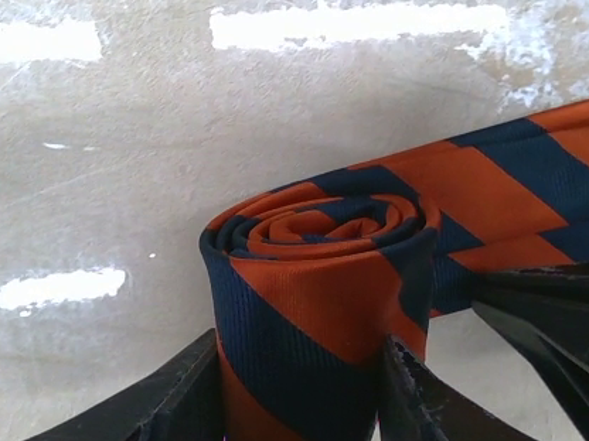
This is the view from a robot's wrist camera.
Estimate how far from the lens the spot at (163, 164) is. Give it in millimetres.

about 173 mm

Is the spot at (34, 426) less than 300 mm out from the lens?

yes

How far off is the spot at (448, 409) from whoever took this picture in millimetres?

about 88 mm

depth check: the spot at (238, 62) beyond the spot at (371, 256)?

yes

How much distance separates the camera from the spot at (586, 428) in millimetres?

about 157 mm

how far the spot at (111, 209) from the spot at (586, 428)
Give it in millimetres.

about 159 mm

How far off is the spot at (111, 209) from whoever took this picture in millimetres?

about 173 mm

